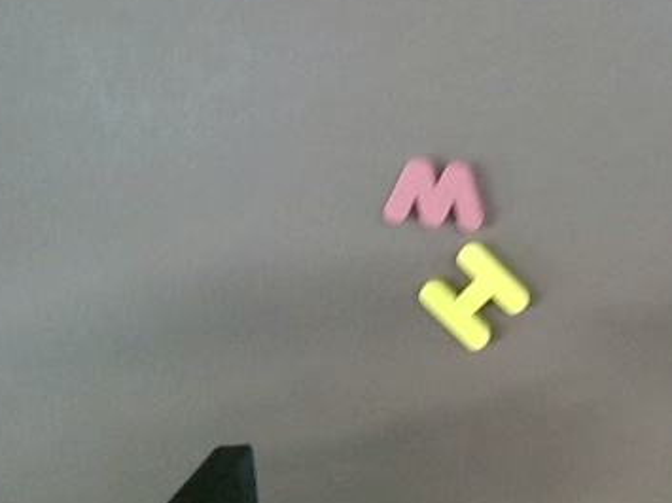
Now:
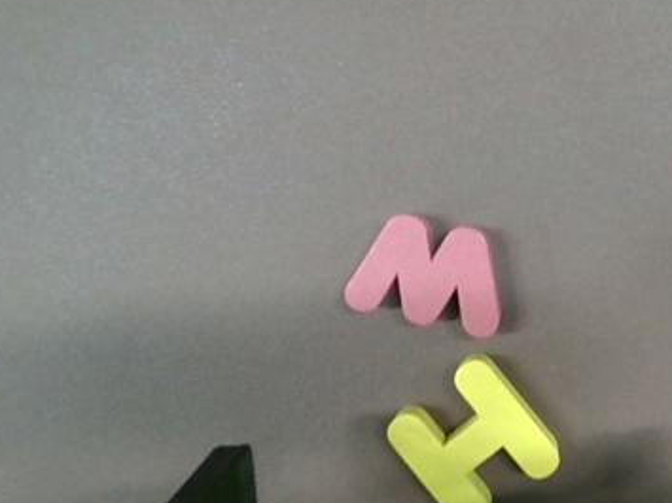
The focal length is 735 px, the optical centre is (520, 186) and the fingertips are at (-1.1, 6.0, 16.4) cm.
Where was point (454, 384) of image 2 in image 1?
[457, 262]
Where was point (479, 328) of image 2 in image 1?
[470, 225]
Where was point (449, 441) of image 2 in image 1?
[458, 297]
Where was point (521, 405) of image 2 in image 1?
[501, 270]
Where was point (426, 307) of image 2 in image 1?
[436, 216]
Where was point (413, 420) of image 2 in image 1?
[434, 288]
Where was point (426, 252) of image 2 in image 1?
[433, 180]
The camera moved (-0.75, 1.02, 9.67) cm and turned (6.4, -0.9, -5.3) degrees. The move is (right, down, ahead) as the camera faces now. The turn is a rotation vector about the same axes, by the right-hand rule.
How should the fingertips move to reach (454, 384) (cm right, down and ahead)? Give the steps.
Match in image 1: (457, 262)
Lens distortion: small
With the camera's turn undone = (457, 262) rotated by (-6.4, 0.9, 5.3) degrees = (457, 340)
Shift in y = 340 − 384 = -44 px
Pixels from centre = 340 − 186 = 154 px
Depth = (focal length × move down − pixels from centre × move ahead) ÷ shift = (735 × 1.02 − 154 × 9.67) ÷ (-44) = (749.7 − 1489.18) ÷ (-44) = -739.48 ÷ (-44) = 16.8 cm
Right of the camera = (x − centre x) × depth ÷ focal length = (454 − 520) × 16.8 ÷ 735 = -1.5 cm
Down from the camera = (y − centre y) × depth ÷ focal length = (384 − 186) × 16.8 ÷ 735 = 4.5 cm
Offset = (right, down, depth) − fingertips = (-1.5, 4.5, 16.8) − (-1.1, 6.0, 16.4) = (-0.4, -1.5, 0.4) cm
Would the fingertips close on that exact spot? maybe
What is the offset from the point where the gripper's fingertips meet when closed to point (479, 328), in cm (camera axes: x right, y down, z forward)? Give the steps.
Match in image 1: (470, 225)
Lens distortion: small
With the camera's turn undone = (470, 225) rotated by (-6.4, 0.9, 5.3) degrees = (474, 304)
Shift in y = 304 − 328 = -24 px
Pixels from centre = 304 − 186 = 118 px
Depth = (focal length × move down − pixels from centre × move ahead) ÷ shift = (735 × 1.02 − 118 × 9.67) ÷ (-24) = (749.7 − 1141.06) ÷ (-24) = -391.36 ÷ (-24) = 16.3 cm
Right of the camera = (x − centre x) × depth ÷ focal length = (479 − 520) × 16.3 ÷ 735 = -0.9 cm
Down from the camera = (y − centre y) × depth ÷ focal length = (328 − 186) × 16.3 ÷ 735 = 3.1 cm
Offset = (right, down, depth) − fingertips = (-0.9, 3.1, 16.3) − (-1.1, 6.0, 16.4) = (0.2, -2.9, -0.1) cm
Would the fingertips close on that exact spot? no
